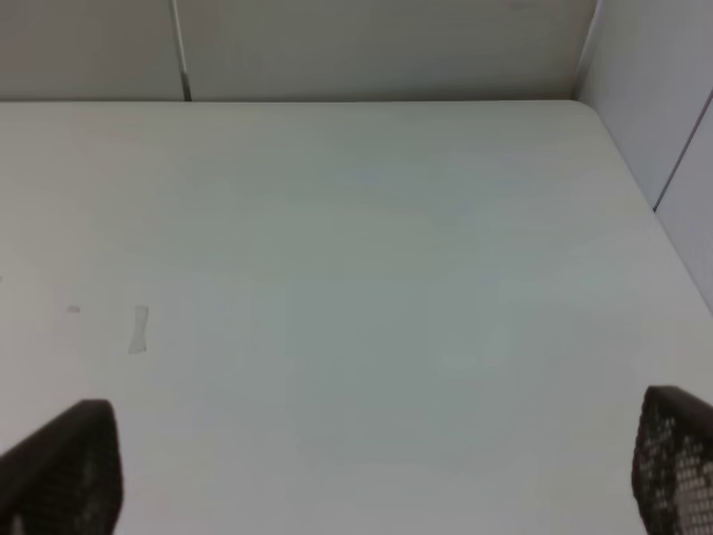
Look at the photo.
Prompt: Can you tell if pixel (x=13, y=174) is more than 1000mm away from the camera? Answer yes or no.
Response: No.

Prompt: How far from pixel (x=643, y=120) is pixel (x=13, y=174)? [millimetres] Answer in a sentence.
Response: The 3D distance between pixel (x=13, y=174) and pixel (x=643, y=120) comes to 554mm.

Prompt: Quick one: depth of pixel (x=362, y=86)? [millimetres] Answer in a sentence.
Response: From where the picture was taken, pixel (x=362, y=86) is about 729mm away.

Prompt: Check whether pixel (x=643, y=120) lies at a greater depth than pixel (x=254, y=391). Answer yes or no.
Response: Yes.

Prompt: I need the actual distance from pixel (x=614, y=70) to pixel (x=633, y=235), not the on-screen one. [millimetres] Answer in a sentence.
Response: The distance separating pixel (x=614, y=70) and pixel (x=633, y=235) is roughly 197mm.

